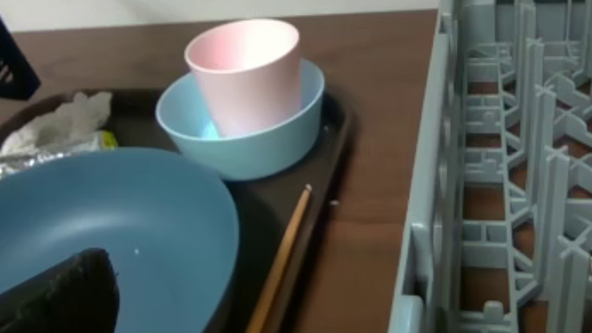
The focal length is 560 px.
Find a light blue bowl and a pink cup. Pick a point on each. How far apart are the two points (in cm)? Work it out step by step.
Light blue bowl: pixel (251, 156), depth ≈ 36.0 cm
Pink cup: pixel (232, 77), depth ≈ 34.0 cm
Gap across the image ≈ 5.1 cm
Depth gap = 36.0 - 34.0 = 2.0 cm
Total distance = √(gap across the image² + depth gap²) = √(5.1² + 2.0²) = 5.5 cm
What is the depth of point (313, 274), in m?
0.307
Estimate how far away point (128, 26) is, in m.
0.656
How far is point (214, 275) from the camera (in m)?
0.293
